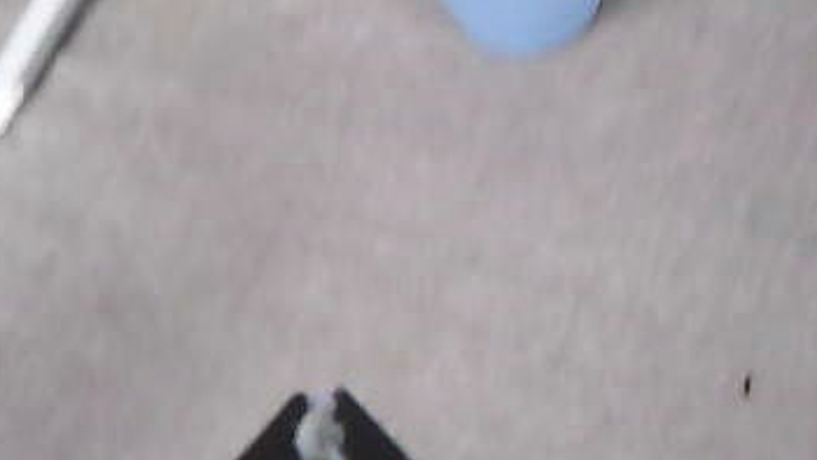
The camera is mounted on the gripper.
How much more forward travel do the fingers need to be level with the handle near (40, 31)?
Close to 0.340 meters.

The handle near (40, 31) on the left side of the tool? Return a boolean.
True

